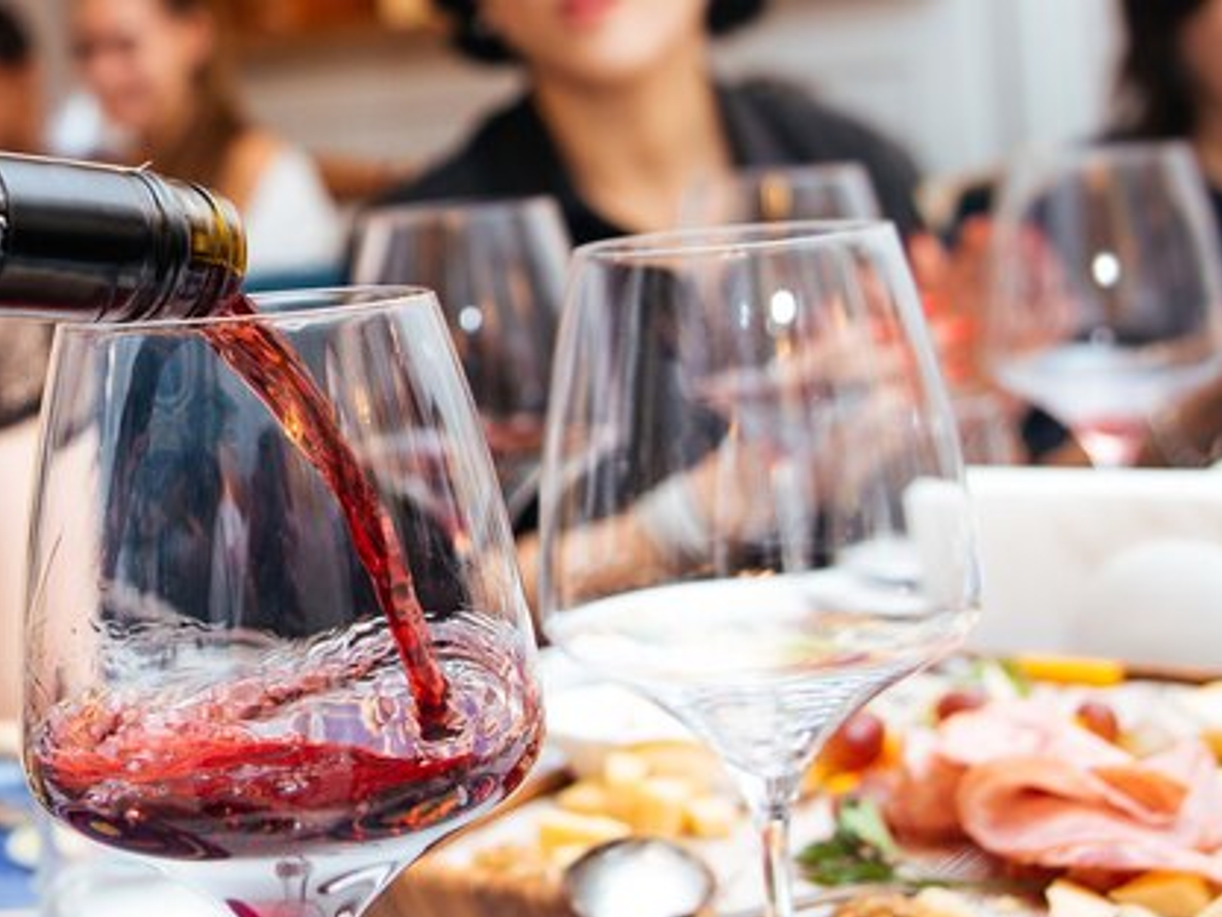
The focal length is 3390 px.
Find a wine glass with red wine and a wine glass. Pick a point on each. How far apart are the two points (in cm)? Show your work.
Wine glass with red wine: at (1108, 289), depth ~ 150.5 cm
Wine glass: at (753, 586), depth ~ 86.4 cm
Offset across the image ~ 25.1 cm
Depth offset = 150.5 - 86.4 = 64.1 cm
Total distance = sqrt(offset across the image**2 + depth offset**2) = sqrt(25.1**2 + 64.1**2) = 68.8 cm
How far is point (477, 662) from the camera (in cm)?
77.9
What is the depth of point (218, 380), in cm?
76.0
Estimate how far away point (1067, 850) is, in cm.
91.1
